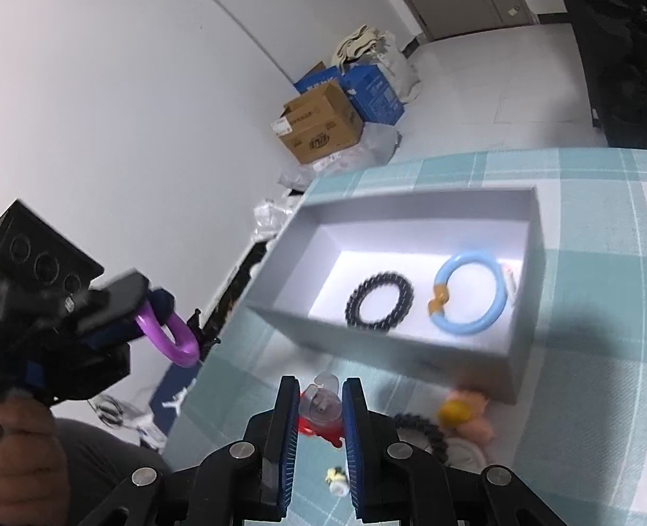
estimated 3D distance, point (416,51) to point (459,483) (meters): 2.541
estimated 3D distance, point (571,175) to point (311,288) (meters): 0.249
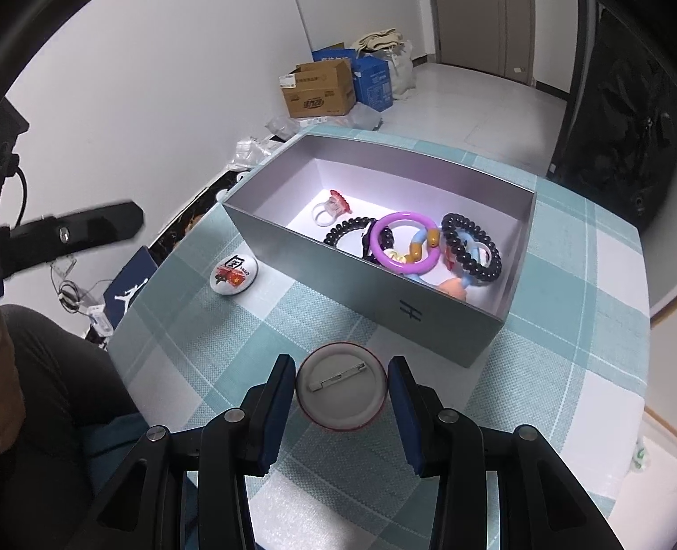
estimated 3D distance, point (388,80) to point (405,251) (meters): 1.356
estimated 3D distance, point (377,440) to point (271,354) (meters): 0.087
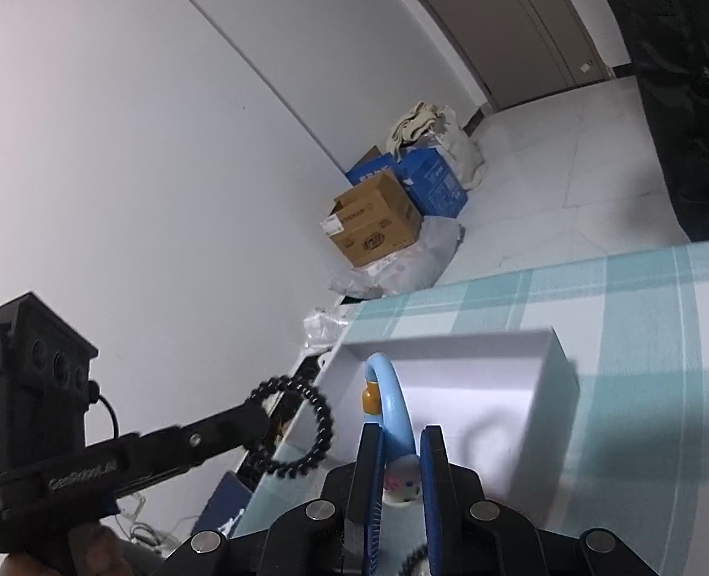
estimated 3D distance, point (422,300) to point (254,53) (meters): 1.350
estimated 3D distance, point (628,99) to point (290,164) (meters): 1.629
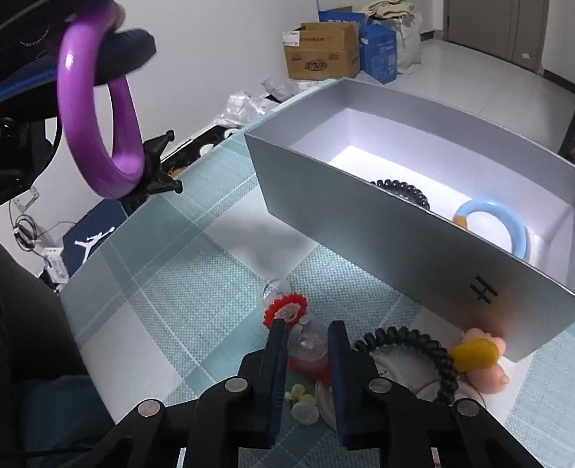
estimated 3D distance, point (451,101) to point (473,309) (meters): 1.329
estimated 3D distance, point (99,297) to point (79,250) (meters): 0.717
